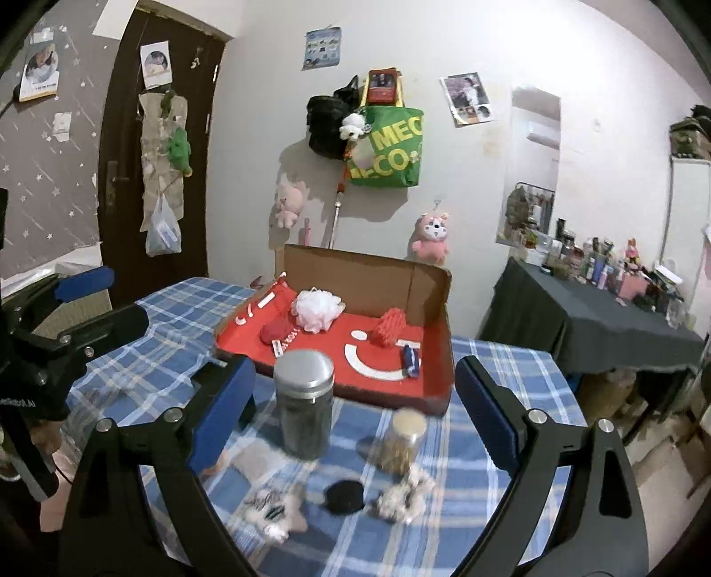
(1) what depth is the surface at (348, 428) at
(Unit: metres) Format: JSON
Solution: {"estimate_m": 0.317}
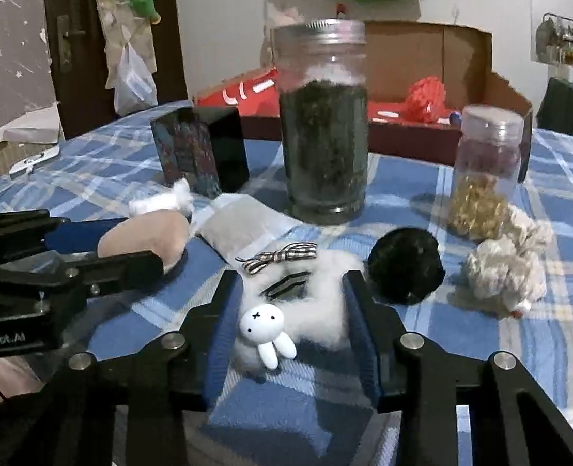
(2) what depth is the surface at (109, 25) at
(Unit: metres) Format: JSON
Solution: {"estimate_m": 1.029}
